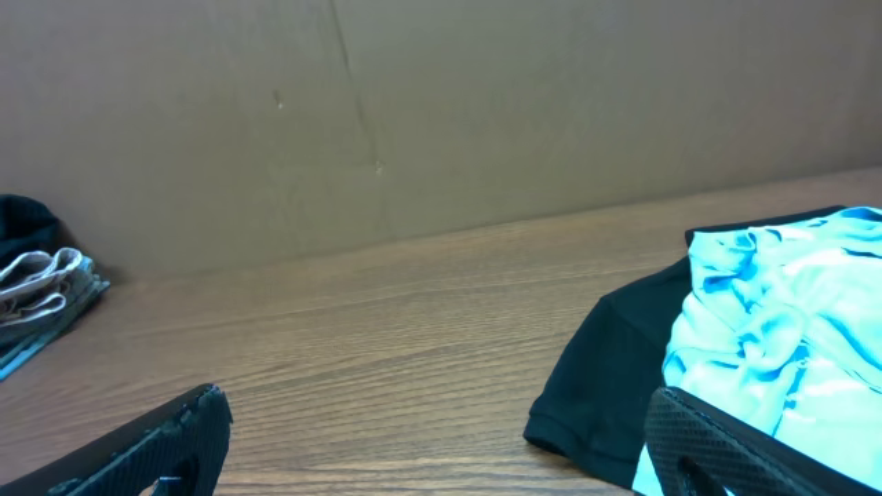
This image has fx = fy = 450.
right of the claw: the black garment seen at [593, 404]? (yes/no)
yes
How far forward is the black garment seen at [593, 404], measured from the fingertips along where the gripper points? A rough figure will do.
about 7 inches
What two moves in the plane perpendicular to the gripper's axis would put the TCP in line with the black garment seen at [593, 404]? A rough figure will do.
right 4 inches / down 6 inches
